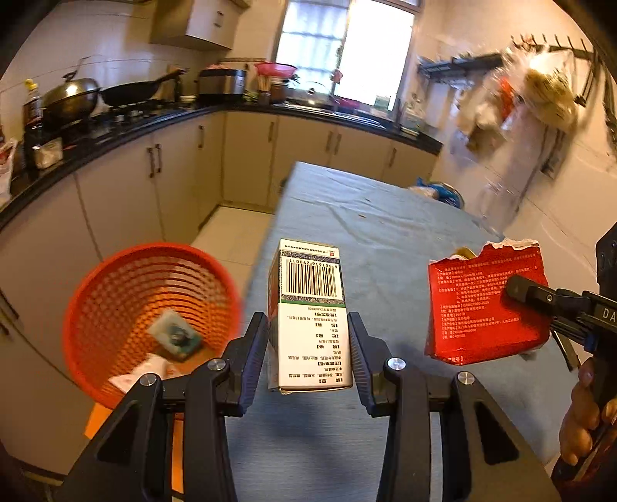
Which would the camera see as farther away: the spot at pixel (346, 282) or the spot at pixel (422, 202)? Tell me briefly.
The spot at pixel (422, 202), it's more distant.

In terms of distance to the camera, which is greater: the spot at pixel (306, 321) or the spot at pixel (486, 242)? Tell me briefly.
The spot at pixel (486, 242) is further.

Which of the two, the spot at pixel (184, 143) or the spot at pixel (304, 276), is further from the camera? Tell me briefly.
That's the spot at pixel (184, 143).

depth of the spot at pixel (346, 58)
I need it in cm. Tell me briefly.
That's 143.2 cm.

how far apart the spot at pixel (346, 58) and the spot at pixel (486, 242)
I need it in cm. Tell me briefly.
It's about 186.6 cm.

